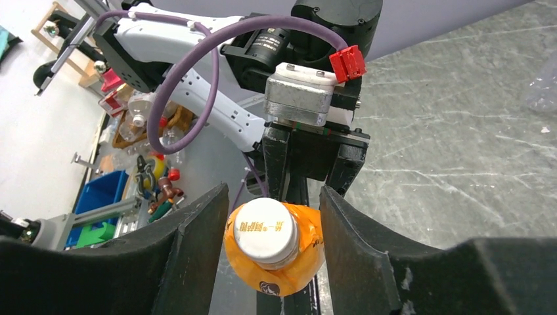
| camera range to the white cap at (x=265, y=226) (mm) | 135 |
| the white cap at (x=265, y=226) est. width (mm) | 30 |
